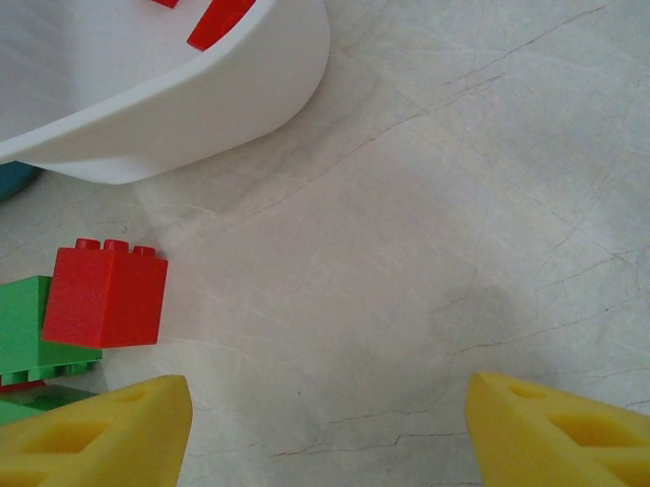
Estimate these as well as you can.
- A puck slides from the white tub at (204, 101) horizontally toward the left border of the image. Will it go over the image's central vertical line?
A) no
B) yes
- A
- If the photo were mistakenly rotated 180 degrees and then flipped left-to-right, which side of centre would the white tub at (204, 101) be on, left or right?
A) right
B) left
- B
